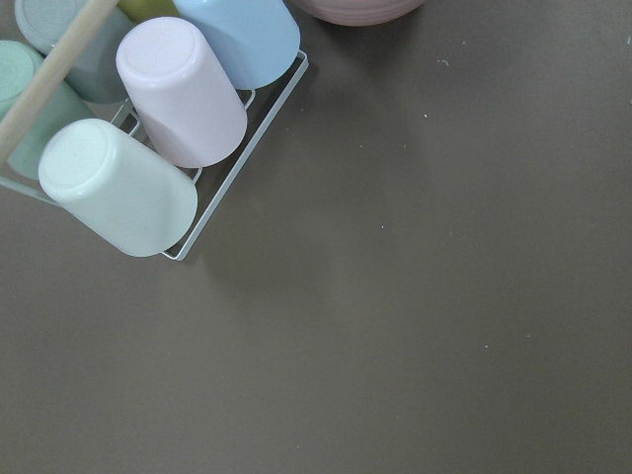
Tell me the distance from the camera to the point at column 300, row 164. Report lengths in metres. Tell me briefly. Answer: Close to 0.425 metres.
distance the point at column 279, row 52 and the point at column 523, row 259
Report lengths in metres. Tell me briefly. Answer: That's roughly 0.261 metres.
Depth order question: does the point at column 279, row 52 come after the point at column 466, row 264 going away from the camera? (Y/N) Answer: N
